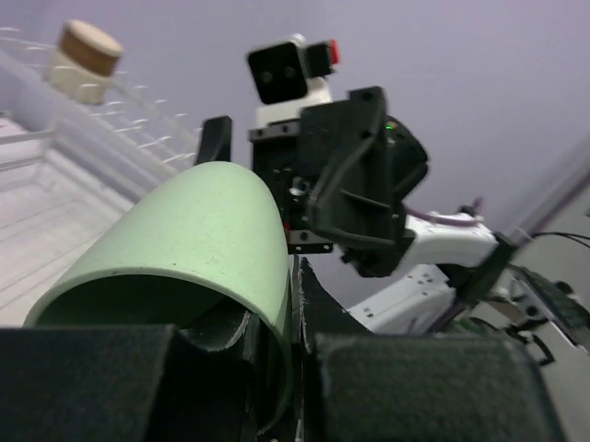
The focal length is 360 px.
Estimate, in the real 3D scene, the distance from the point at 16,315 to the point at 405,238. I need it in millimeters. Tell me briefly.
Somewhere around 475 millimetres.
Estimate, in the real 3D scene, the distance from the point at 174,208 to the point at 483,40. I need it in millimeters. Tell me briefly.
Somewhere around 719 millimetres.
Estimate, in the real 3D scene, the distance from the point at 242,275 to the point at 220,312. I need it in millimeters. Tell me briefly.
Somewhere around 11 millimetres.
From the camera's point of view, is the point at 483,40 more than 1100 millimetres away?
Nope.
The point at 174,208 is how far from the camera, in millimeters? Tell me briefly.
The point at 174,208 sits about 110 millimetres away.
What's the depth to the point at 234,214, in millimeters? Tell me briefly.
It's about 118 millimetres away.
